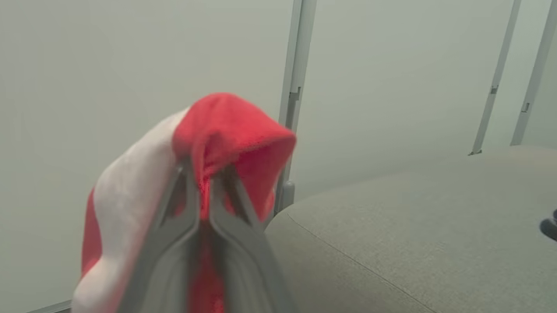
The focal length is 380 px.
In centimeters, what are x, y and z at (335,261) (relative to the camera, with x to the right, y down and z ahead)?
(7.9, 15.1, 59.8)

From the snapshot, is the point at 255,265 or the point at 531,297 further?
the point at 531,297

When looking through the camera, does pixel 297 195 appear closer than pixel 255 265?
No

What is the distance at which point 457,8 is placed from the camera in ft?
4.087

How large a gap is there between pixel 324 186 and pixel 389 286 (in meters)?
0.641

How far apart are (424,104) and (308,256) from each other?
2.955 ft

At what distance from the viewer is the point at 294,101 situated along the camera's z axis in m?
0.973

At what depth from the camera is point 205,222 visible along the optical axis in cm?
8.0

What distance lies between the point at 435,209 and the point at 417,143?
2.515 ft

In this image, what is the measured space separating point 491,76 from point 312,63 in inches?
37.20

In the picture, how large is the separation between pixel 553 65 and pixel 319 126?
2.739ft

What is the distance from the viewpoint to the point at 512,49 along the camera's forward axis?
4.767 feet

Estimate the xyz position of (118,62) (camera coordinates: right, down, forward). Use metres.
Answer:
(-0.281, -0.164, 0.633)

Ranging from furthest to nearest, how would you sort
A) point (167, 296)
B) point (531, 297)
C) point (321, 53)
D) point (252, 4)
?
1. point (321, 53)
2. point (252, 4)
3. point (531, 297)
4. point (167, 296)

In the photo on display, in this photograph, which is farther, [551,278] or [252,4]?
[252,4]

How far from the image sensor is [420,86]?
128.9 cm

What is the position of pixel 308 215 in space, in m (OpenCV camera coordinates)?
(0.047, 0.099, 0.685)

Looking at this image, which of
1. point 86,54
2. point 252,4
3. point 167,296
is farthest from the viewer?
point 252,4

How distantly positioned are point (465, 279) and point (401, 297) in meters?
0.082

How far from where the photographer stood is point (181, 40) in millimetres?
701

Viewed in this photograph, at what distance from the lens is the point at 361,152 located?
1.232 m

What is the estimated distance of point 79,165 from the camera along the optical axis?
0.656 m

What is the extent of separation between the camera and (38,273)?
2.230 feet
